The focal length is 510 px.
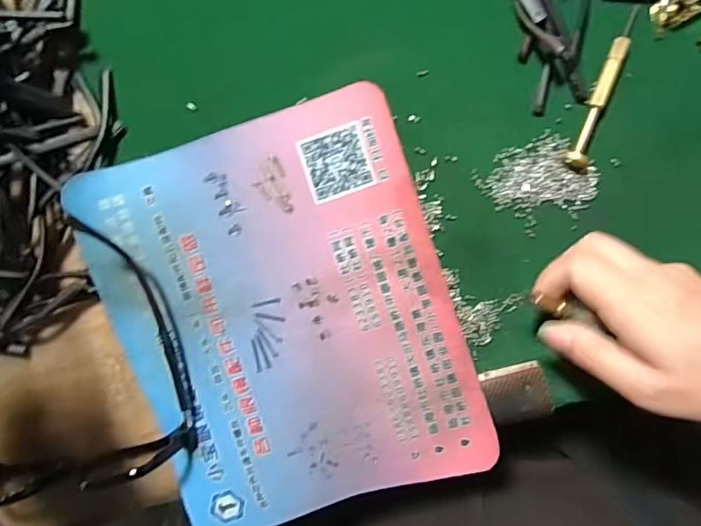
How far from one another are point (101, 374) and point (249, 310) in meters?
0.104

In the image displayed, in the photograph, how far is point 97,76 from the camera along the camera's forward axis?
322 mm

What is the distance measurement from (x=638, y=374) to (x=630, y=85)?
0.168 metres

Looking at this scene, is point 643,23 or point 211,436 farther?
point 211,436

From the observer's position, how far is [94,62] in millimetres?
322

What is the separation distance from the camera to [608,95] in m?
0.278

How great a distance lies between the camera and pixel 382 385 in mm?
308

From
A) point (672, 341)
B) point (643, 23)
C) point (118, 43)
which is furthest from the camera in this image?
point (118, 43)

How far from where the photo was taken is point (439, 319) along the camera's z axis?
11.80 inches

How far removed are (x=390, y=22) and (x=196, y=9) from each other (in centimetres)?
11.5

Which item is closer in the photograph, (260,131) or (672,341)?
(672,341)

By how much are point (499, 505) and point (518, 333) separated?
6.19 inches

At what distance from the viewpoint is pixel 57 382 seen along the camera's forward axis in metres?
0.338

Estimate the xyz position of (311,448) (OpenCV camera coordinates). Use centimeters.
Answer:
(-2.3, 11.3, 31.5)

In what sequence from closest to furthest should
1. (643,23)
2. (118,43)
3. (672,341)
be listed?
(672,341), (643,23), (118,43)

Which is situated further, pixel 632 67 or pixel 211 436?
pixel 211 436

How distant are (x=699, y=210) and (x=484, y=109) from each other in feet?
0.456

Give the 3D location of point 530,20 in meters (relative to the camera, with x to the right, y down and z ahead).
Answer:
(0.101, -0.134, 0.279)

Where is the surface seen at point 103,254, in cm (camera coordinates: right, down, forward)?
(-13.7, -0.5, 30.0)

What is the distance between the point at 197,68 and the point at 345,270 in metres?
0.147

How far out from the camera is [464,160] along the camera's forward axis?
0.298 meters

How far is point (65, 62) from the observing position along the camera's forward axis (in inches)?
12.56

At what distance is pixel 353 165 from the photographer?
303mm
